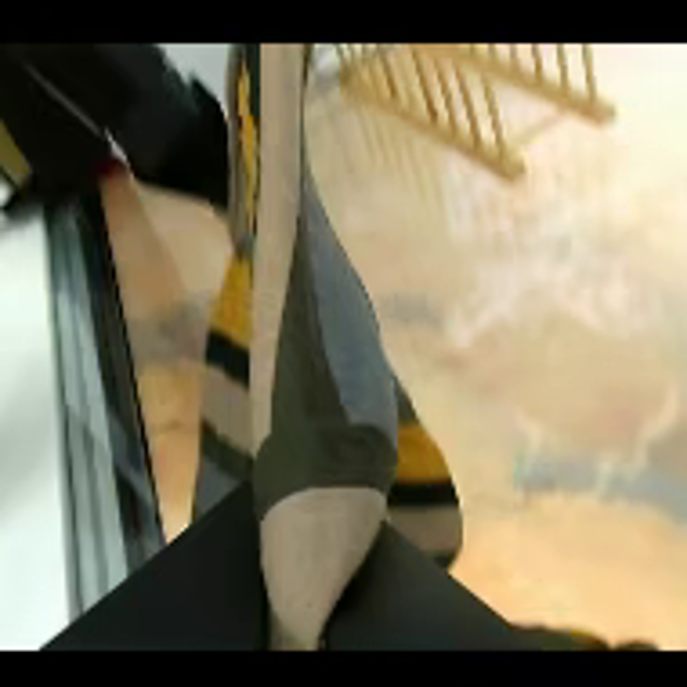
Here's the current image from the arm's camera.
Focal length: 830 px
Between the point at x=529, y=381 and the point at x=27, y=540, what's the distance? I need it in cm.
Around 39.1 centimeters, point to point.
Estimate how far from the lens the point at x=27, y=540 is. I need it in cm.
It's roughly 61.3 centimeters from the lens.
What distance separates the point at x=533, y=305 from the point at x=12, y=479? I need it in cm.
Looks like 44.1 centimeters.
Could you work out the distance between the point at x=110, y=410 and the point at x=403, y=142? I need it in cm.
Close to 40.3 centimeters.
